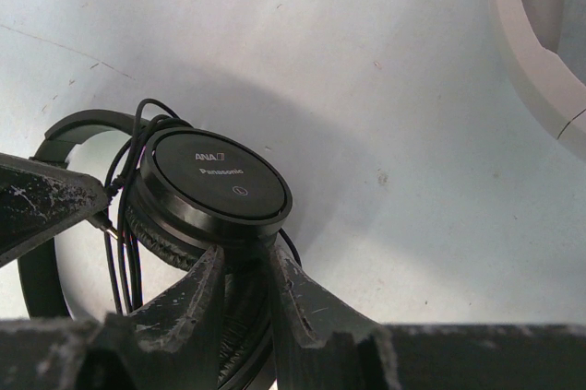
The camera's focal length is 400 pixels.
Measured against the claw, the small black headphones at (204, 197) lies left.
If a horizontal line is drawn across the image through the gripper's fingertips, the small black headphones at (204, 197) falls above it.
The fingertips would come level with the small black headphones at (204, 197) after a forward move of 0.018 m.
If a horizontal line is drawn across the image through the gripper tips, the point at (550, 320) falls below it.
